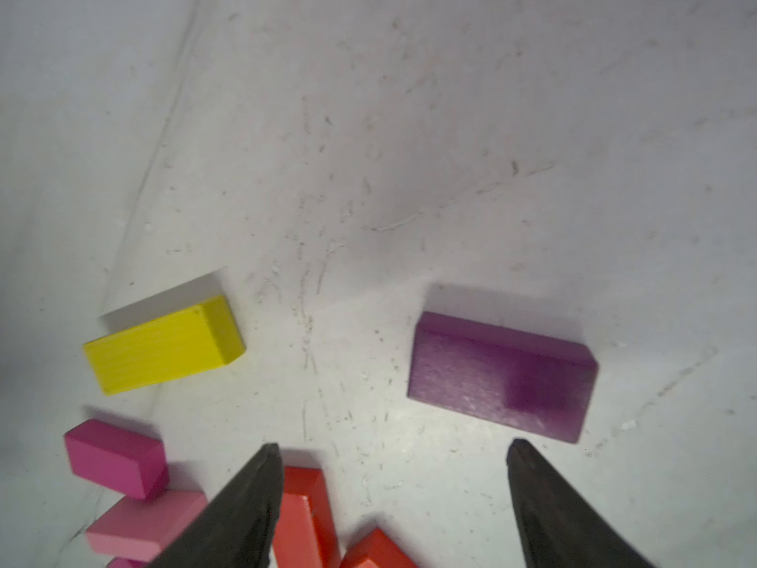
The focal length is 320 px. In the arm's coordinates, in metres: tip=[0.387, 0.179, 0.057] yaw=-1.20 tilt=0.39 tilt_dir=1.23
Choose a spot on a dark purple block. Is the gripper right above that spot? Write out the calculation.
Dark purple block: pixel (500, 377)
Where the gripper would land: (416, 406)
Error right in the picture: about 0.029 m
Error up in the picture: about 0.016 m
Picture right, in the arm's axes = (cos(yaw), sin(yaw)) = (cos(-1.20), sin(-1.20)) = (0.362, -0.932)
Picture up, in the arm's axes = (-sin(yaw), cos(yaw)) = (0.932, 0.362)
Move = error right * picture right + error up * picture up = 0.029 * (0.362, -0.932) + 0.016 * (0.932, 0.362) = (0.025, -0.021) m
Target = tip + move = (0.387, 0.179) + (0.025, -0.021) = (0.412, 0.158) m
Length of the move = sqrt(0.025^2 + (-0.021)^2) = 0.033 m
Lined up (within 0.02 m)? 0.033 >= 0.02, so no
